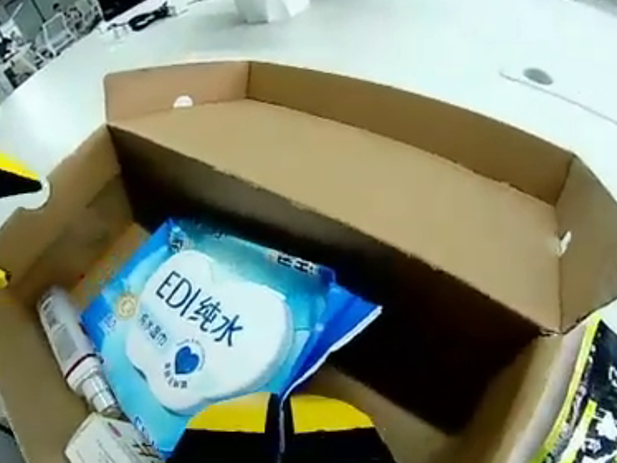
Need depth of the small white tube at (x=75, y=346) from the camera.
~177 millimeters.
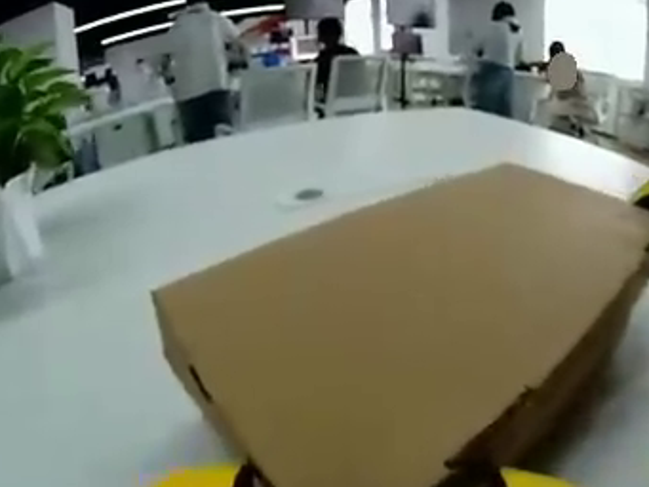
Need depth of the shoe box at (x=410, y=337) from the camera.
~131 millimeters.
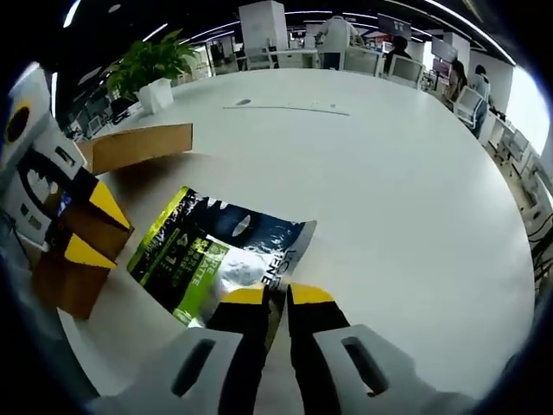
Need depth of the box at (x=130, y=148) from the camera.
~140 millimeters.
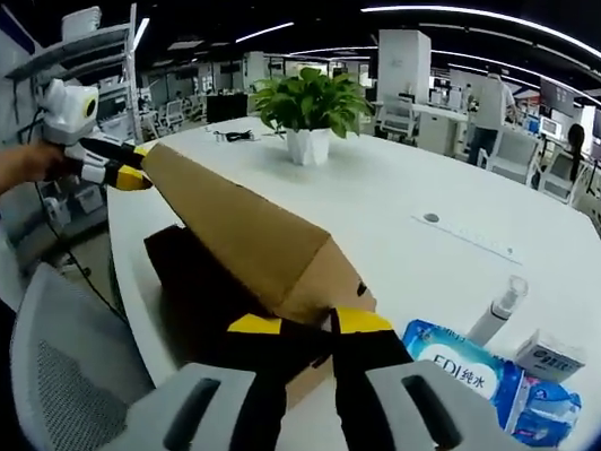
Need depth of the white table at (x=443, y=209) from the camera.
~524 millimeters.
